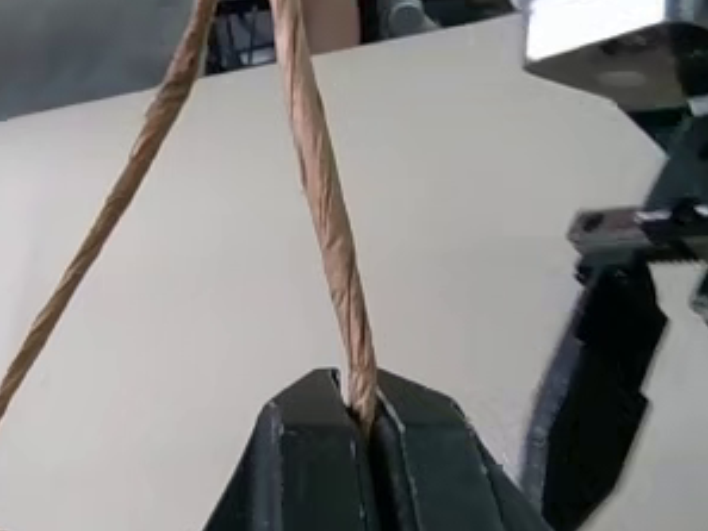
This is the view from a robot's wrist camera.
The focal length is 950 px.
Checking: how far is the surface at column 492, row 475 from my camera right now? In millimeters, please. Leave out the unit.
75
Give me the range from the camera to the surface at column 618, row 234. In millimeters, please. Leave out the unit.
208
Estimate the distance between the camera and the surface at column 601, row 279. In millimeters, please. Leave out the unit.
215
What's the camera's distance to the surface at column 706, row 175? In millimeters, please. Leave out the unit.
191
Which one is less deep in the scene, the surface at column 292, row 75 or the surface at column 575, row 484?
surface at column 292, row 75
